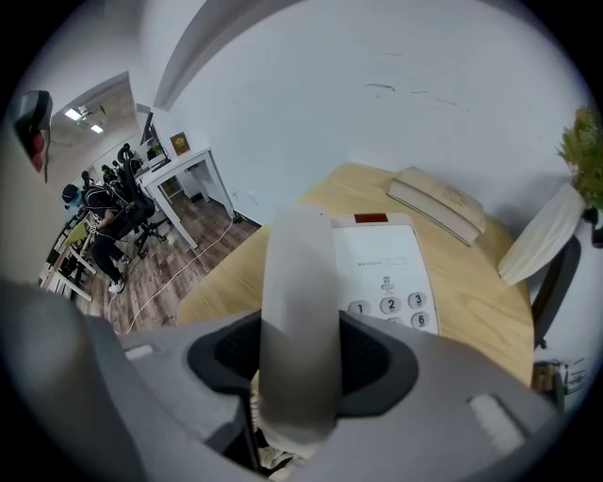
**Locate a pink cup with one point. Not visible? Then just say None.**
None

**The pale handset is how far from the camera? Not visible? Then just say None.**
9.4 centimeters

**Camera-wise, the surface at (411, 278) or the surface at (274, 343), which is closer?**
the surface at (274, 343)

